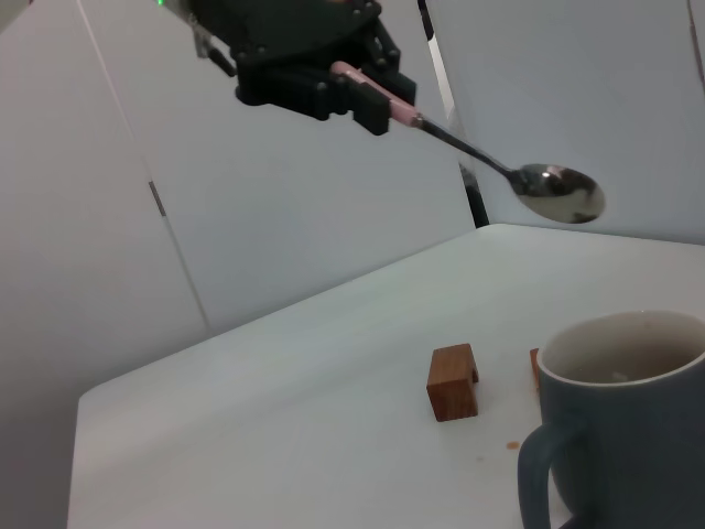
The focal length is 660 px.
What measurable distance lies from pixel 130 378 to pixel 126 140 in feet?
0.91

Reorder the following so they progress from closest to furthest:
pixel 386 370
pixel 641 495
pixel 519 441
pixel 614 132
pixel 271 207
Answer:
pixel 641 495 → pixel 519 441 → pixel 386 370 → pixel 614 132 → pixel 271 207

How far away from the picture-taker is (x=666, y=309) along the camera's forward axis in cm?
53.8

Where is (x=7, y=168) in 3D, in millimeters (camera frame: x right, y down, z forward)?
(-390, -108, 746)

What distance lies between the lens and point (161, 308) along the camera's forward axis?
82.6cm

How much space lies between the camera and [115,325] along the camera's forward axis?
809 mm

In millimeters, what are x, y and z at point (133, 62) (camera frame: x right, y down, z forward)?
(-260, -234, 774)

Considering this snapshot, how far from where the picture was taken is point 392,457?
0.44 m

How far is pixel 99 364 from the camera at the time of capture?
0.81 metres

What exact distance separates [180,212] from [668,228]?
1.801 ft

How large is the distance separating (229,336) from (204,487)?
0.35 metres

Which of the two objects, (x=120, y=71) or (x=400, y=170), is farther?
(x=400, y=170)

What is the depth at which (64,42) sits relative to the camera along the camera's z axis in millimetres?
746

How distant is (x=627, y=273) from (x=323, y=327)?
1.051ft

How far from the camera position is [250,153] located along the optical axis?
836 mm

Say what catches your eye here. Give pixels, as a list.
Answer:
- silver bowl [560,194]

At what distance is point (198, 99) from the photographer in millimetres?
804

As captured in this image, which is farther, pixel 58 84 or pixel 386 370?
pixel 58 84
